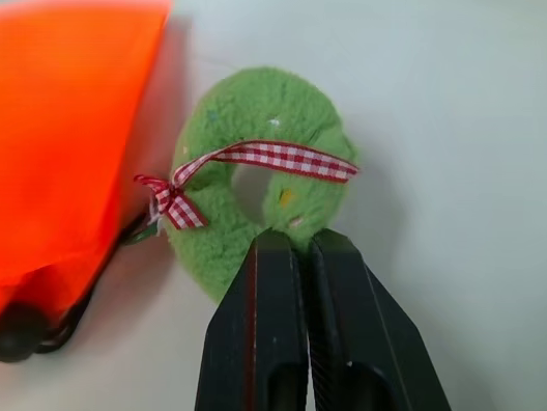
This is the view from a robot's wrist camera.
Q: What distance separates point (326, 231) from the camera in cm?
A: Looks like 9.0 centimeters.
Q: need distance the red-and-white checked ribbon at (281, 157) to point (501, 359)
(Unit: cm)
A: It's about 7.9 centimeters.
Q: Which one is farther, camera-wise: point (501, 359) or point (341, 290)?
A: Point (501, 359) is farther.
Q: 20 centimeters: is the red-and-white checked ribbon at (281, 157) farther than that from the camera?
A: No.
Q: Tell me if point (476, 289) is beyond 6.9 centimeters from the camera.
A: Yes.
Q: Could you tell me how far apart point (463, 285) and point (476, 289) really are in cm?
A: Best guess: 0.3 centimeters.
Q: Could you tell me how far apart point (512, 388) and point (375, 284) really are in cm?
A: It comes to 6.4 centimeters.
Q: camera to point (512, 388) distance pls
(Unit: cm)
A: Estimated at 10.5 centimeters.
